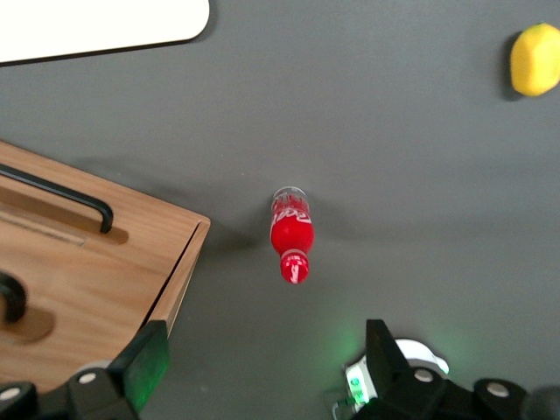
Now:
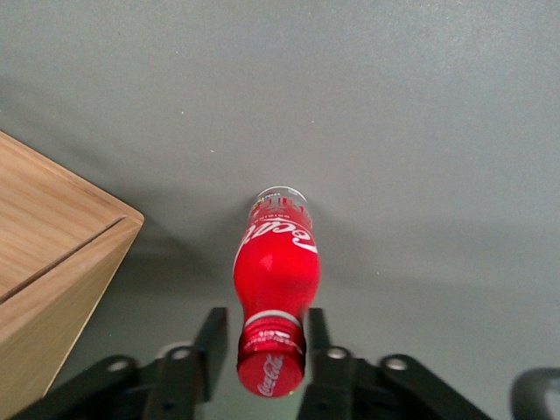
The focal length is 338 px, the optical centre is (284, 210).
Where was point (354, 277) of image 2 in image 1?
[341, 233]
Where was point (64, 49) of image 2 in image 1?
[149, 133]
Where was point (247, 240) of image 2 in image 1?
[274, 222]
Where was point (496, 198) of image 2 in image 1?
[419, 170]
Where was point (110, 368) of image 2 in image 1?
on the gripper
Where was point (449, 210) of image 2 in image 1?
[391, 182]
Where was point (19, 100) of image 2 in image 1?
[128, 165]
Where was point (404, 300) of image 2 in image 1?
[375, 242]
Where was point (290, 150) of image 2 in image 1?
[287, 165]
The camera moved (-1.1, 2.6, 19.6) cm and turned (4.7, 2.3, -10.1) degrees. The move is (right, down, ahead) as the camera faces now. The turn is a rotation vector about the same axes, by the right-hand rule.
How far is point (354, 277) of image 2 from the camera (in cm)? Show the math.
Match in image 1: (341, 233)
Lens distortion: small
Corrected for the turn = (341, 233) rotated by (-4.7, -2.3, 10.1) degrees = (320, 269)
Shift in x = 320 - 354 = -34 px
Pixels from centre = 320 - 284 = 36 px
Depth = (focal length * move right - pixels from centre * move ahead) / shift = (338 * (-1.1) - 36 * 19.6) / (-34) = (-371.8 - 705.6) / (-34) = -1077.4 / (-34) = 31.7 cm
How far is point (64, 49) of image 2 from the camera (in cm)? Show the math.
Match in image 1: (149, 133)
Lens distortion: small
Corrected for the turn = (149, 133) rotated by (-4.7, -2.3, 10.1) degrees = (149, 137)
Shift in y = 137 - 49 = 88 px
Pixels from centre = 137 - 210 = -73 px
Depth = (focal length * move down - pixels from centre * move ahead) / shift = (338 * 2.6 - (-73) * 19.6) / 88 = (878.8 - (-1430.8)) / 88 = 2309.6 / 88 = 26.2 cm
